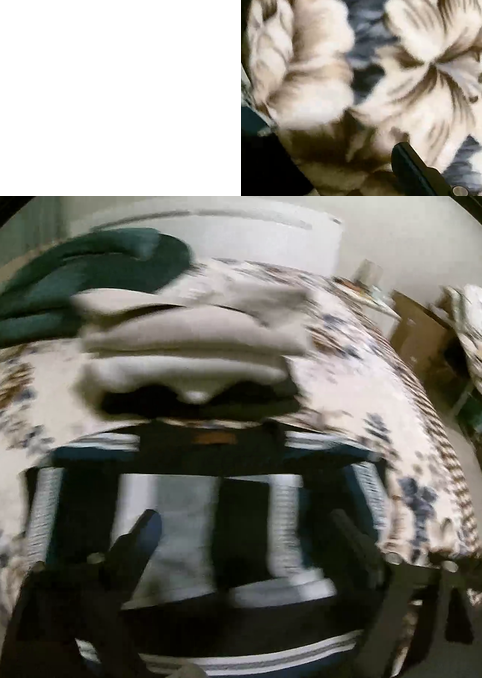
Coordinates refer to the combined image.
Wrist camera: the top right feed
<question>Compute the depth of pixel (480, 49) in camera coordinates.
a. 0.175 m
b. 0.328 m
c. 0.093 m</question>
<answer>a</answer>
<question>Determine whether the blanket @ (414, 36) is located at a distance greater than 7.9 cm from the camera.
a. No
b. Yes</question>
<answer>b</answer>
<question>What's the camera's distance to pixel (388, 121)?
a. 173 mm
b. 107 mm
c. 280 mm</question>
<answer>a</answer>
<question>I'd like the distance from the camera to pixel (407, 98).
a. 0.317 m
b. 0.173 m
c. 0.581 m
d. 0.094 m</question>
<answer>b</answer>
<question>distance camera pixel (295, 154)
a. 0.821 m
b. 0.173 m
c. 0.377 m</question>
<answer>b</answer>
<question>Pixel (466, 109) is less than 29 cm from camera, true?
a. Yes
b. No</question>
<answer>a</answer>
